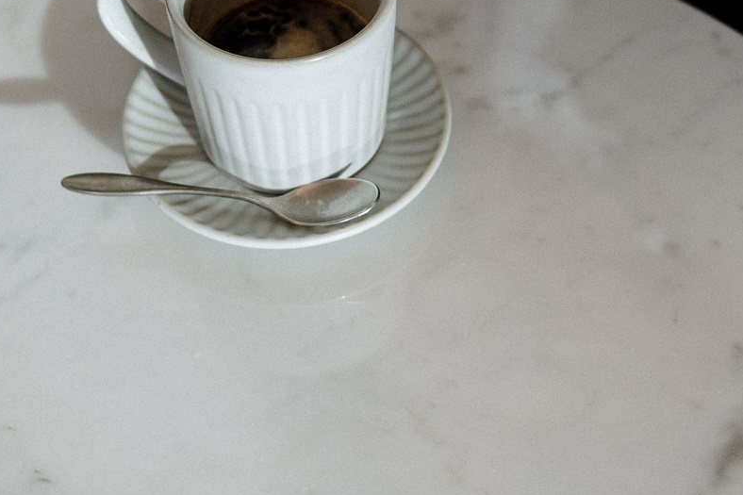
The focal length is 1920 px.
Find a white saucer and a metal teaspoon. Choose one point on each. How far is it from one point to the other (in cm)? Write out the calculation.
White saucer: at (253, 223), depth ≈ 82.1 cm
Metal teaspoon: at (285, 205), depth ≈ 82.2 cm
Gap across the image ≈ 1.6 cm
Depth gap = 82.2 - 82.1 = 0.1 cm
Total distance = √(gap across the image² + depth gap²) = √(1.6² + 0.1²) = 1.6 cm
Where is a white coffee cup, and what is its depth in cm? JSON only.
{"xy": [264, 90], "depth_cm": 77.3}
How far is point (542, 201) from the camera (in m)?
0.852
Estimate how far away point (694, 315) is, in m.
0.808
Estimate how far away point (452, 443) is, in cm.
76.3
